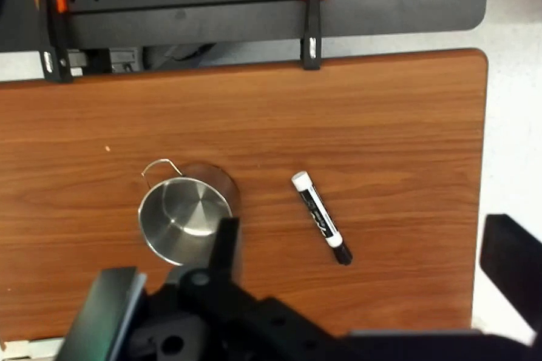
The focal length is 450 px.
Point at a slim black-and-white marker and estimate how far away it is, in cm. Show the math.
Position in the image: (301, 180)
Edges: (297, 173), (347, 264)
Size in the image = sqrt((347 - 297)^2 + (264 - 173)^2) = 104 px
Real size ≈ 12.5 cm
Distance = focal length * real size / size in the image = 450 * 12.5 / 104 = 54.1 cm
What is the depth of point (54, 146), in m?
0.502
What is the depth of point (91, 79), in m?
0.488
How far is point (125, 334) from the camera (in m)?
0.094
